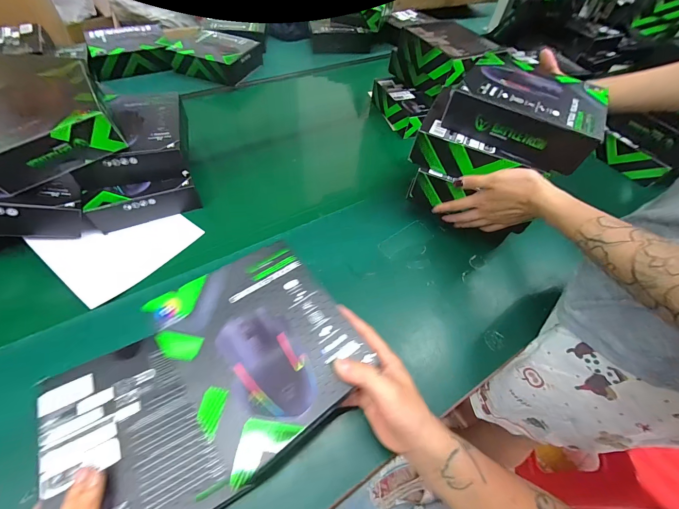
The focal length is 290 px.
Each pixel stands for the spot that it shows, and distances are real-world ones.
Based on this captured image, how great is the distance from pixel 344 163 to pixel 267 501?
3.514 feet

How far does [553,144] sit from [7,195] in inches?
28.08

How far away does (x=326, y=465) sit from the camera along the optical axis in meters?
0.322

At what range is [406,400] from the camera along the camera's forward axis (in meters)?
0.272

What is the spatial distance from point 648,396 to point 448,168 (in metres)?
0.341

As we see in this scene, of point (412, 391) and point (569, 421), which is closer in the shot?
point (412, 391)

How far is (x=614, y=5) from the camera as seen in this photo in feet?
2.949

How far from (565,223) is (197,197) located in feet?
1.723

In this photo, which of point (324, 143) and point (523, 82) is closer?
point (523, 82)

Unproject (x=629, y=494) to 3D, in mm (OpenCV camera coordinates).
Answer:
(603, 500, 610)

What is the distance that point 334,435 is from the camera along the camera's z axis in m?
0.336

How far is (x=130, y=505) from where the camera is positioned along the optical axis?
9.83 inches

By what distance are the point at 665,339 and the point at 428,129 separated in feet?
1.116

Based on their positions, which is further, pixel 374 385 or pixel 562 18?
pixel 562 18

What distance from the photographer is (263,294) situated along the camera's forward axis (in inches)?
12.39

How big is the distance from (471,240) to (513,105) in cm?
21.8

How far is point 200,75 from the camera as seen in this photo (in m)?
0.762

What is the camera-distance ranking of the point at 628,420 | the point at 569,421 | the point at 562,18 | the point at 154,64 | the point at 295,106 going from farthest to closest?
the point at 295,106 → the point at 562,18 → the point at 154,64 → the point at 569,421 → the point at 628,420

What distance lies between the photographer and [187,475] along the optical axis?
0.266m

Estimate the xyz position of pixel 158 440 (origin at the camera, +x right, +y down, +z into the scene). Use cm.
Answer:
(-17.3, 17.8, 28.1)

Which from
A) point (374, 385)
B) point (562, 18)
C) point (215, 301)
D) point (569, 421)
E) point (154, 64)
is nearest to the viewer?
point (374, 385)

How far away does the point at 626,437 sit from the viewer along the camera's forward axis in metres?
0.350

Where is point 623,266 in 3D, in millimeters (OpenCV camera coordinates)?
(241, 10, 250)
